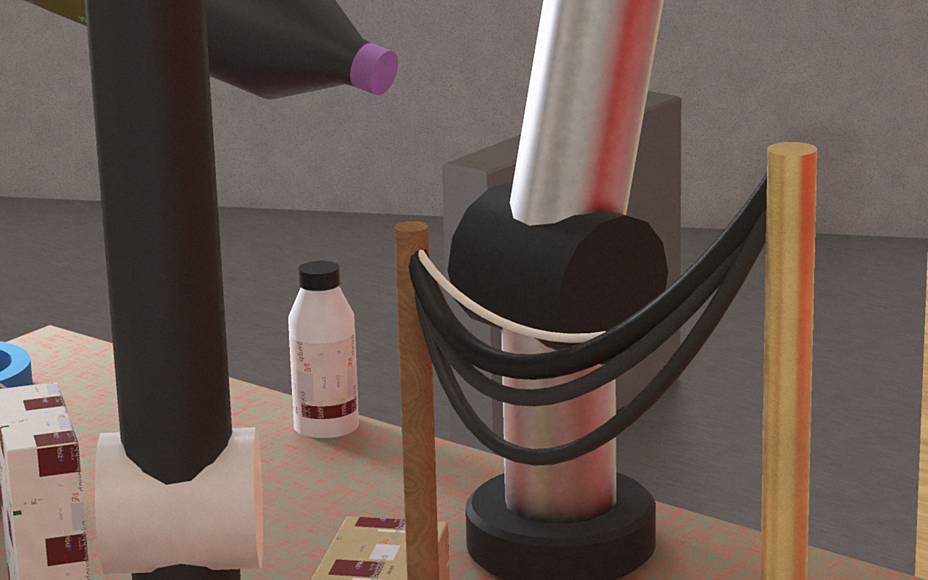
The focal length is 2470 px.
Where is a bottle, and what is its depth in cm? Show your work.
Position in the image: (322, 354)
Edges: (318, 261), (327, 437)
Size in pixels = √((327 - 318)² + (437 - 261)²) = 176 px
True size ≈ 13.1 cm
Depth = focal length × true size / size in pixels = 2470 × 13.1 / 176 = 183.8 cm
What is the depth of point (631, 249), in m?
1.530
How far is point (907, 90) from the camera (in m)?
4.966
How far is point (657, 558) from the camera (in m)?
1.612
